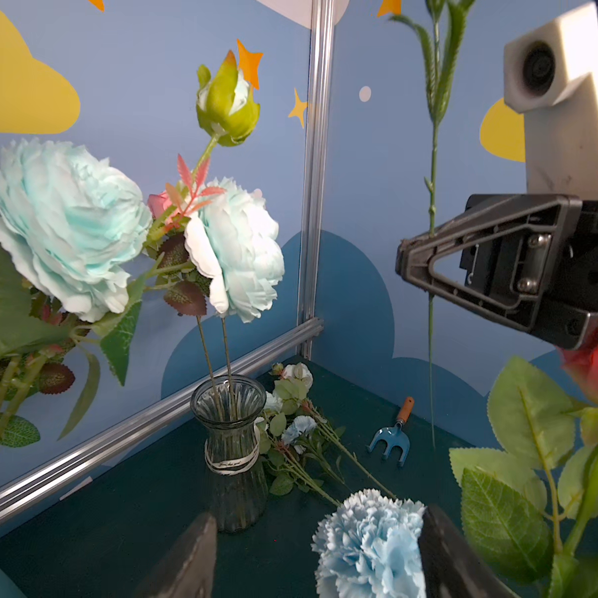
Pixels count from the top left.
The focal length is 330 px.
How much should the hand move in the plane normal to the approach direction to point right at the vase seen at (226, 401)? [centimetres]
left 12.2 cm and down 20.5 cm
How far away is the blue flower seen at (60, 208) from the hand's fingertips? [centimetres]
13.6 cm
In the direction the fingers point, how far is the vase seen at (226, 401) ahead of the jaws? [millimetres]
288 mm
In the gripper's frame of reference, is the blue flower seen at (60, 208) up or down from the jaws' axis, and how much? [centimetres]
up 6.6 cm
